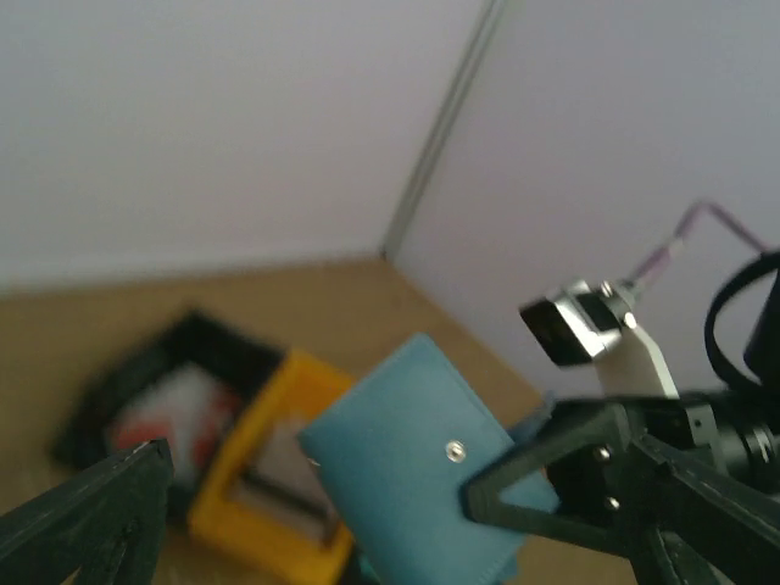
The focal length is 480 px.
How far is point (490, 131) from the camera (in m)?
0.828
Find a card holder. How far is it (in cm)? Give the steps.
Location: (414, 475)
Endpoints: (353, 532), (504, 429)
Span in pixels = √((504 − 353)² + (532 − 429)²) = 183 px
Real span ≈ 8.2 cm
Depth = focal length × real span ÷ span in pixels = 480 × 8.2 ÷ 183 = 21.5 cm
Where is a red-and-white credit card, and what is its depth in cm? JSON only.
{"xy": [171, 421], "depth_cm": 44.6}
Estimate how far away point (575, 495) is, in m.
0.228
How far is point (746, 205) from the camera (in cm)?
59.9
